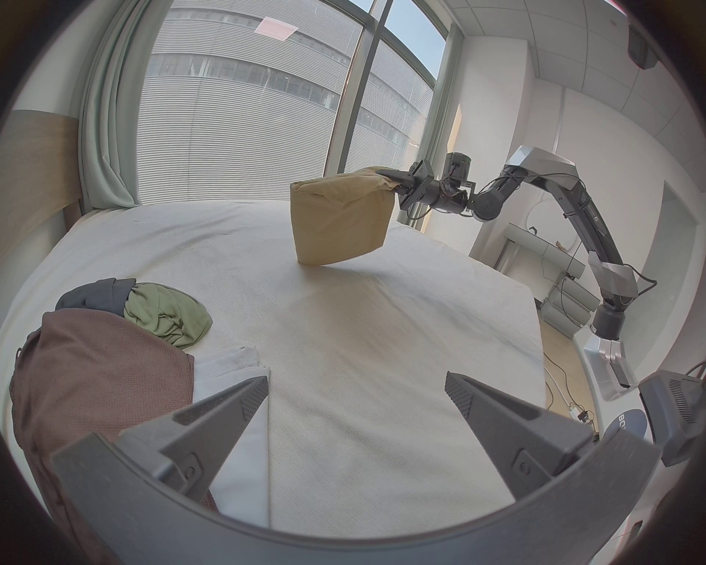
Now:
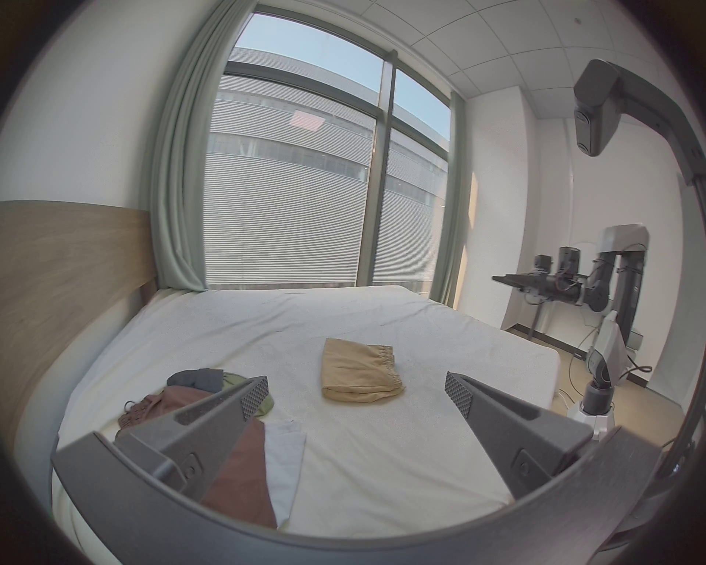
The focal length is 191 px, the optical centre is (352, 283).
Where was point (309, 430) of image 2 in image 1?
[272, 361]
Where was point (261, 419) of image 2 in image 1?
[190, 352]
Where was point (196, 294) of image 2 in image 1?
[124, 211]
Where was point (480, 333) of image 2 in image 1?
[457, 258]
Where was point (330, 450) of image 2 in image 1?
[314, 392]
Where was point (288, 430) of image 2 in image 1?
[236, 364]
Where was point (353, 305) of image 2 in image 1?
hidden
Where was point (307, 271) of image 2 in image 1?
[262, 182]
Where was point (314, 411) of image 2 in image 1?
[278, 329]
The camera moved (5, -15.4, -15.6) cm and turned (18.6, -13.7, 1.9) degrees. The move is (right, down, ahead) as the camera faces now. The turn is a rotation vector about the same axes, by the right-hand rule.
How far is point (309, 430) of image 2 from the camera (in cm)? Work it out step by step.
Match in image 1: (272, 361)
Lens distortion: too large to triangulate
Depth by eye ≈ 35.3 cm
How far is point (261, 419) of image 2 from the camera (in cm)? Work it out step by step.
Match in image 1: (190, 352)
Lens distortion: too large to triangulate
Depth by eye ≈ 35.1 cm
